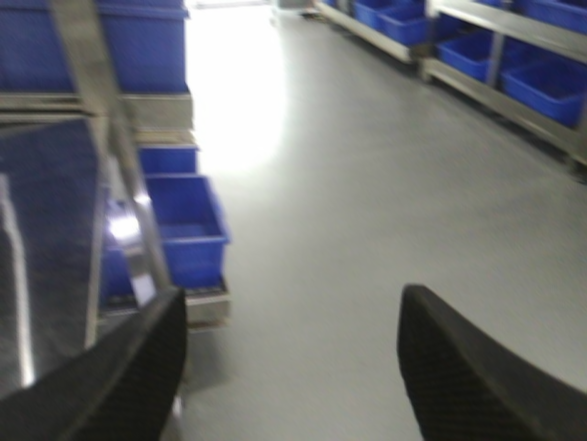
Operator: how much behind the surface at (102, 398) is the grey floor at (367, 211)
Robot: 1.84 m
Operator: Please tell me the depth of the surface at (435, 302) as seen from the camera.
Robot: 0.11 m
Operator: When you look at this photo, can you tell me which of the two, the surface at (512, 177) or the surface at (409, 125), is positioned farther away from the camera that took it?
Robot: the surface at (409, 125)
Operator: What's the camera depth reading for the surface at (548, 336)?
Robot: 1.36 m
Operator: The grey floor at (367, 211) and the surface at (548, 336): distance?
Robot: 0.79 m
